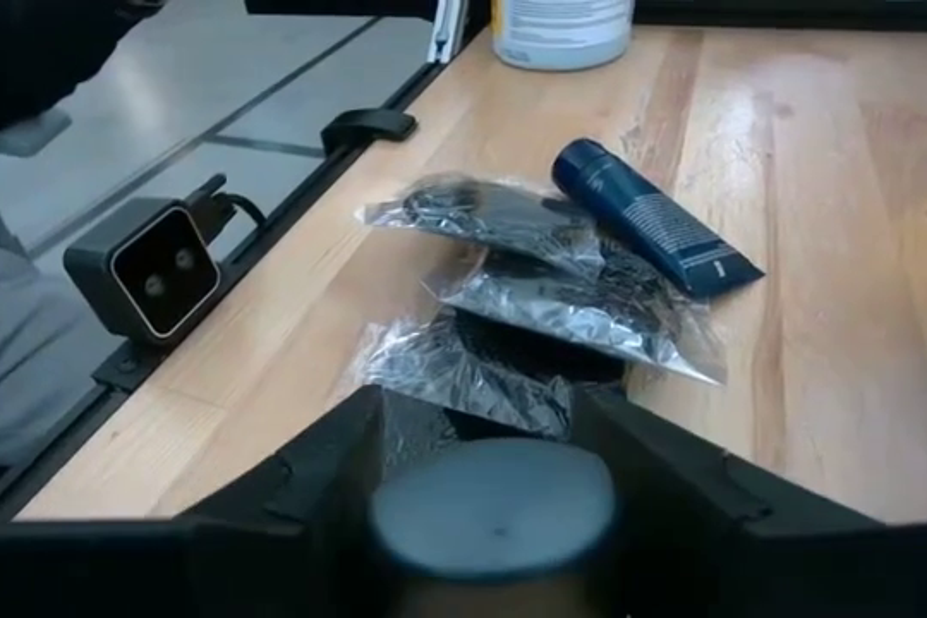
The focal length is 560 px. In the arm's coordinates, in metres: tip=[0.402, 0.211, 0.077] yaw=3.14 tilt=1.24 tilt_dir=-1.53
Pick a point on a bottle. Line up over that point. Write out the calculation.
Bottle: at (553, 35)
Spot straight below the gripper: (489, 581)
Gap right in the picture ~ 0.081 m
Gap up in the picture ~ 0.359 m
Picture right, in the arm's axes = (cos(yaw), sin(yaw)) = (cos(3.14), sin(3.14)) = (-1.000, 0.002)
Picture up, in the arm's axes = (-sin(yaw), cos(yaw)) = (-0.002, -1.000)
Move = gap right * picture right + gap up * picture up = 0.081 * (-1.000, 0.002) + 0.359 * (-0.002, -1.000) = (-0.082, -0.359) m
New position = tip + move = (0.402, 0.211) + (-0.082, -0.359) = (0.320, -0.148) m
Length of the move = sqrt((-0.082)**2 + (-0.359)**2) = 0.368 m
Already lined up (within 0.02 m)? 0.368 >= 0.02, so no
